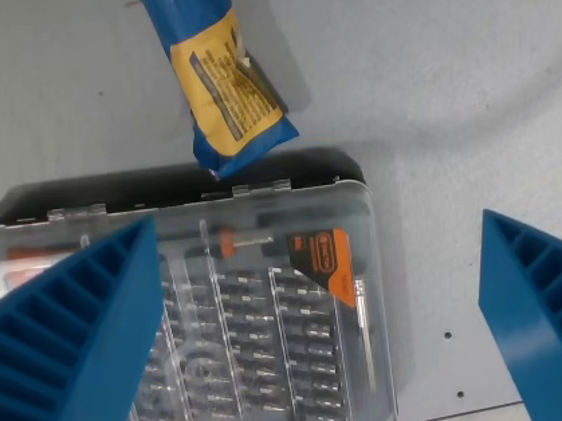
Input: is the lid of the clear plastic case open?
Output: no, it's shut
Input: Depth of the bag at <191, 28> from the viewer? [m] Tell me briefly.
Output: Close to 0.299 m.
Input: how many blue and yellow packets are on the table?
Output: just one
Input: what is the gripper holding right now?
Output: nothing
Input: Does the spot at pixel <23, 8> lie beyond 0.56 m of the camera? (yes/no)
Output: no
